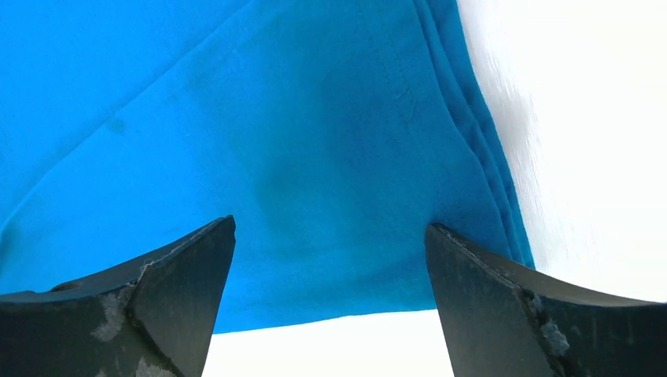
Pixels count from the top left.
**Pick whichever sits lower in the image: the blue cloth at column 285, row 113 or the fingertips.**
The fingertips.

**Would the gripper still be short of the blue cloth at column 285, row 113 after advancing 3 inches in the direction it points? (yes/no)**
No.

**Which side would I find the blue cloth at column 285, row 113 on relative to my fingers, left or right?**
Left.

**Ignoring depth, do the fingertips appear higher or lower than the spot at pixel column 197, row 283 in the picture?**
Higher.

